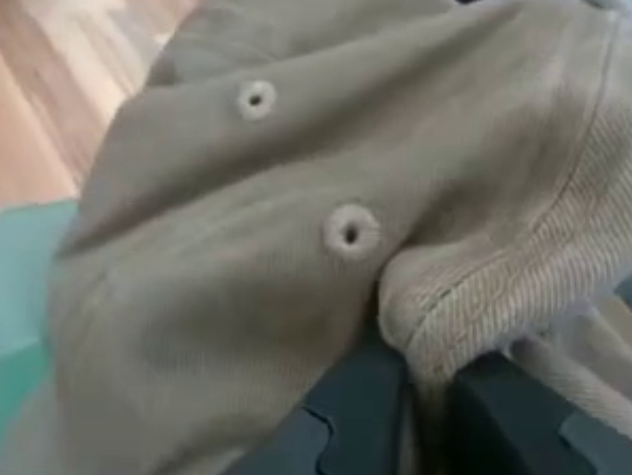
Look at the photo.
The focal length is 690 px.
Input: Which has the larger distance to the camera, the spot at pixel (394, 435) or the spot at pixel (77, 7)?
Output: The spot at pixel (77, 7) lies farther out.
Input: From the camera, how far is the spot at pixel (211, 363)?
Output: Roughly 12.5 cm.
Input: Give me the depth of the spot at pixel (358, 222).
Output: About 11.2 cm.
